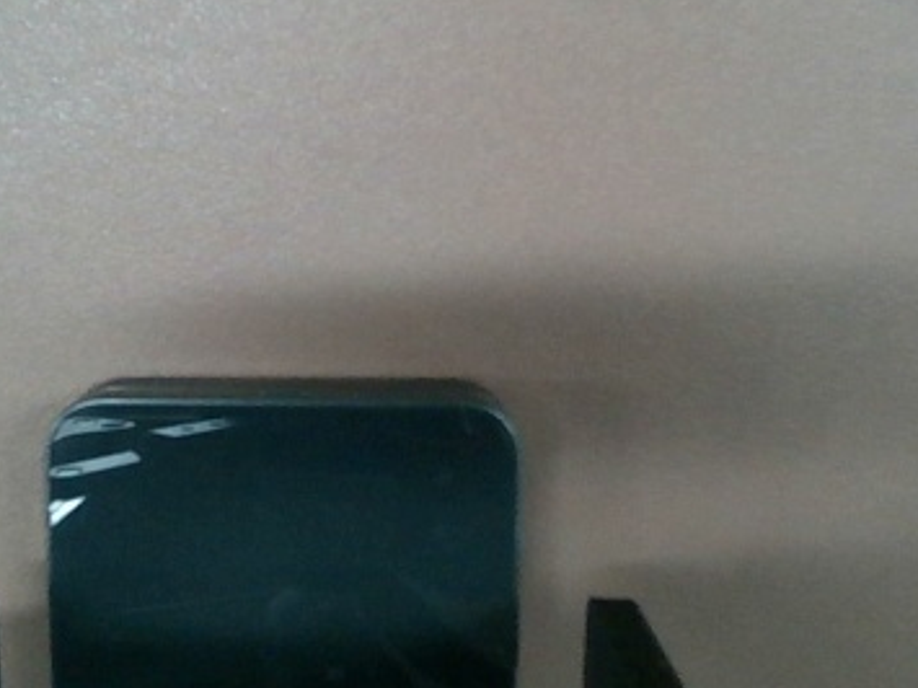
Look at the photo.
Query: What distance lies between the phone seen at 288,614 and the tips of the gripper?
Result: Estimated at 0.015 m.
